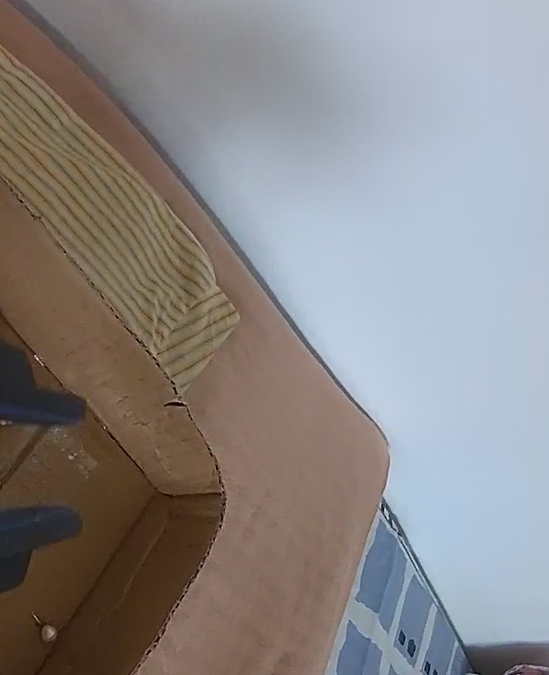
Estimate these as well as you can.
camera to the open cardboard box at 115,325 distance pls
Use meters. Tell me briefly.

0.227 meters.

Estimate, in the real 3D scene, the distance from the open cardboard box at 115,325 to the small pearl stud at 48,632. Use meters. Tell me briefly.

Somewhere around 0.159 meters.

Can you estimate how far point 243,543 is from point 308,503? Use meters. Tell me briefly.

Approximately 0.091 meters.

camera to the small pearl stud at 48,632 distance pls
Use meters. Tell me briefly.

Approximately 0.198 meters.

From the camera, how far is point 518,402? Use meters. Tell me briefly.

Somewhere near 0.447 meters.

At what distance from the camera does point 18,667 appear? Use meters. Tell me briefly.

About 0.183 meters.

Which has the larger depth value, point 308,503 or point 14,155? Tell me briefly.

Point 308,503 is the more distant one.

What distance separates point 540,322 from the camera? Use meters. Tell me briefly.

Estimated at 0.388 meters.

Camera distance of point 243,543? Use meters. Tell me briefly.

Roughly 0.349 meters.

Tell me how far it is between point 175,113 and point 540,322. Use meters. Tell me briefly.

I get 0.342 meters.

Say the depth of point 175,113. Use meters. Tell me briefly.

Estimated at 0.374 meters.

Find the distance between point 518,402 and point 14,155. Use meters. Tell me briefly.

Looks like 0.467 meters.

